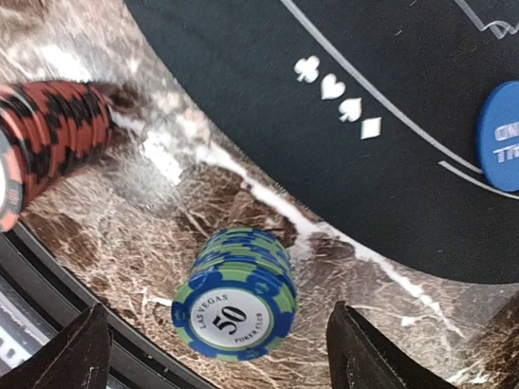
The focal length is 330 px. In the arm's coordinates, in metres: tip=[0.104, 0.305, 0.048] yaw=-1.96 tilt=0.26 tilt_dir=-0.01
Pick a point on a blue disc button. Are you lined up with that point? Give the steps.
Blue disc button: at (497, 130)
Going straight down, the gripper lands at: (220, 322)
Offset right in the image ≈ 0.114 m
Offset up in the image ≈ 0.062 m
Image right, in the arm's axes = (cos(yaw), sin(yaw)) = (cos(-1.96), sin(-1.96)) = (-0.379, -0.925)
Image up, in the arm's axes = (-sin(yaw), cos(yaw)) = (0.925, -0.379)
Move = offset right × image right + offset up × image up = 0.114 × (-0.379, -0.925) + 0.062 × (0.925, -0.379) = (0.014, -0.129) m
Target = tip + move = (0.104, 0.305) + (0.014, -0.129) = (0.118, 0.176) m
Length of the move = √(0.014² + (-0.129)²) = 0.130 m
Lined up (within 0.02 m)? 0.130 ≥ 0.02, so no
